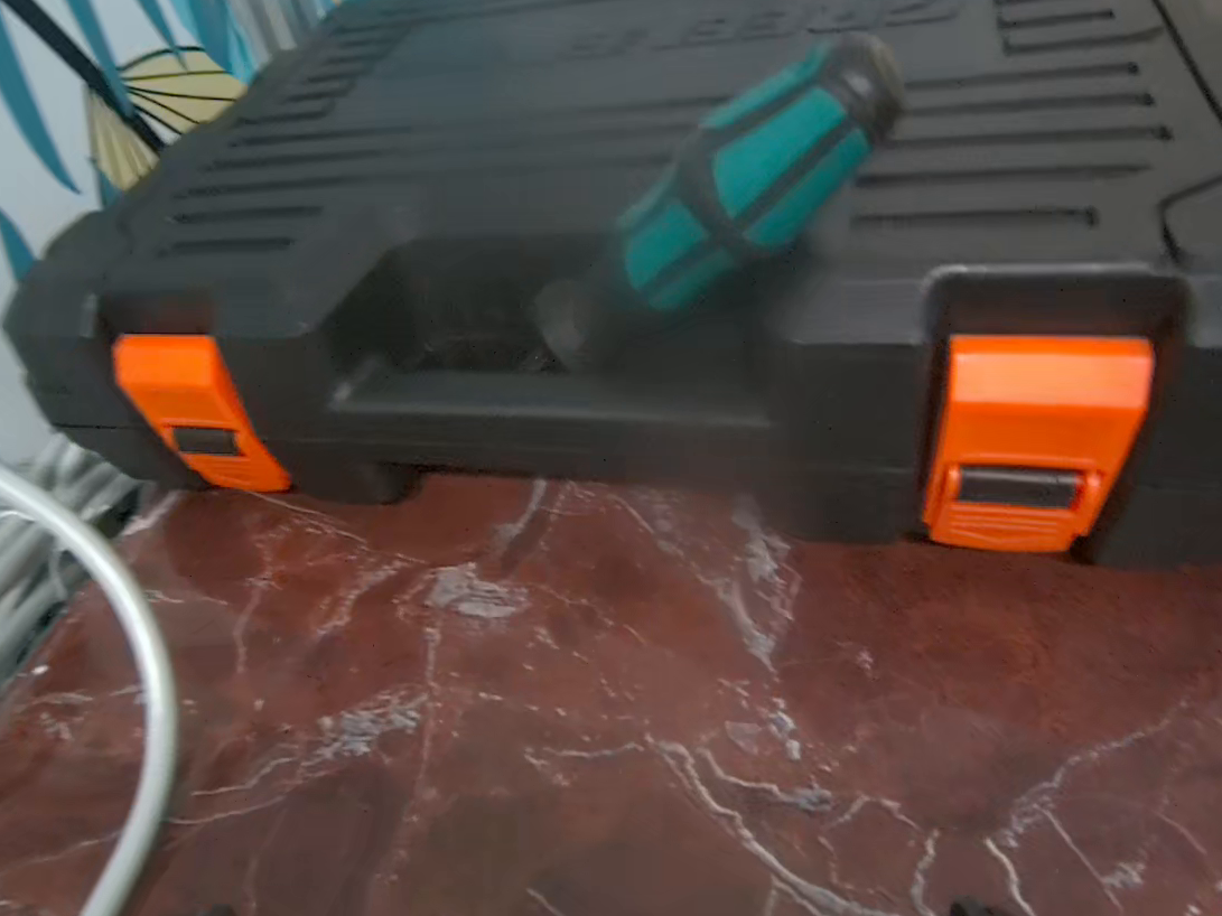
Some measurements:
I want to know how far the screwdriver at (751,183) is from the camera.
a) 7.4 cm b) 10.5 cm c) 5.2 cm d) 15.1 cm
d) 15.1 cm

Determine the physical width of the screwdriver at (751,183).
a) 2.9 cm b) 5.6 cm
a) 2.9 cm

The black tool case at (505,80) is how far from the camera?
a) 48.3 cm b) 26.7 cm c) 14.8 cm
b) 26.7 cm

